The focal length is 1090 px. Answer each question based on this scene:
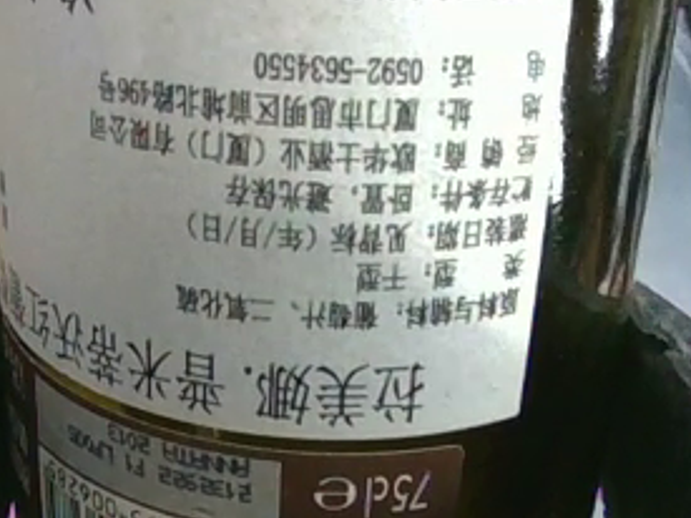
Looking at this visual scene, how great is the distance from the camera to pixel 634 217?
4.51 inches

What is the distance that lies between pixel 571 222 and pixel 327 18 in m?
0.032

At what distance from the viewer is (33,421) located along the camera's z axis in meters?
0.114

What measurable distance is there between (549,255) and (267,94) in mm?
31

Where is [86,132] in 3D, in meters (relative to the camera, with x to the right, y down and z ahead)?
(-0.023, -0.012, 0.097)

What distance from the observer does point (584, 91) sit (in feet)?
0.323

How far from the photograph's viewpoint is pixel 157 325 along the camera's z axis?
9.9 cm

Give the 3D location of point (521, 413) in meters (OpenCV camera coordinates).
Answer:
(0.017, 0.015, 0.107)

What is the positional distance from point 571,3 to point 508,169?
16mm

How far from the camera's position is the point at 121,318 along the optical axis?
101 mm

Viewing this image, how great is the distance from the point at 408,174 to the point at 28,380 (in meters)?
0.047

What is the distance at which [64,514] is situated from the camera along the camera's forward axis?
11.3 cm

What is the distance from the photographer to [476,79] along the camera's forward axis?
0.092m

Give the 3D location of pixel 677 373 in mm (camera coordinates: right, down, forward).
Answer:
(33, 11, 109)

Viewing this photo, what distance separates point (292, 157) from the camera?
0.092 metres

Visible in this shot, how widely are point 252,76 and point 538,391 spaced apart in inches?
1.67

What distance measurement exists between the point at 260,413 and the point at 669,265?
1.804ft

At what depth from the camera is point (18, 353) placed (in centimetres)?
11.4
